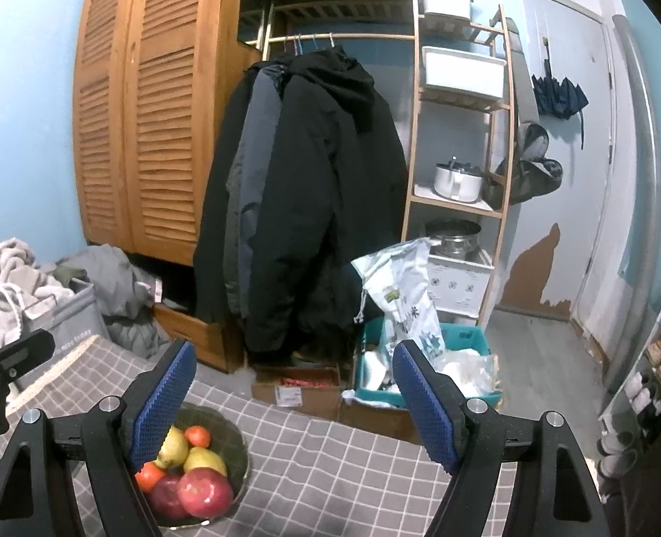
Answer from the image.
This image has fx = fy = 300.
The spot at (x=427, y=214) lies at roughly 107.2 centimeters from the camera.
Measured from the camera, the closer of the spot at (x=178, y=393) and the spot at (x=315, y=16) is the spot at (x=178, y=393).
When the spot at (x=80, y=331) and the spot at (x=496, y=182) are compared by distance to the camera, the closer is the spot at (x=80, y=331).
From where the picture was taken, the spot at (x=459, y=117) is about 93.1 centimeters away.
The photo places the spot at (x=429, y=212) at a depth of 106.9 centimeters.
